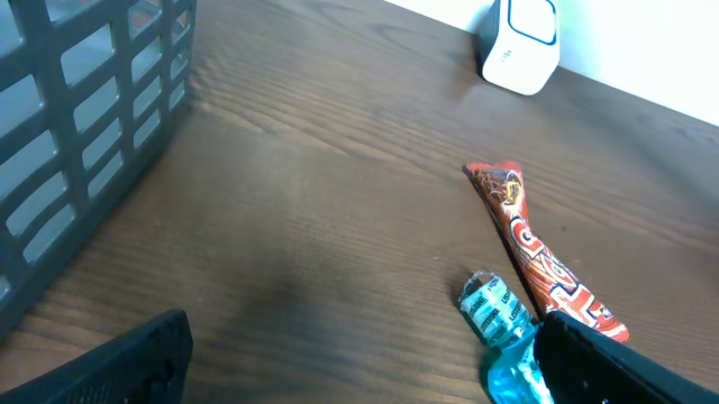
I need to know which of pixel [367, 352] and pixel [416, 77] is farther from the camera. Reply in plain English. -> Pixel [416, 77] is further.
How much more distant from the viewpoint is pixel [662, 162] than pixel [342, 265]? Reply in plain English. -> Just about 0.256 m.
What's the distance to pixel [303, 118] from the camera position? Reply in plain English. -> It's about 0.312 m away.
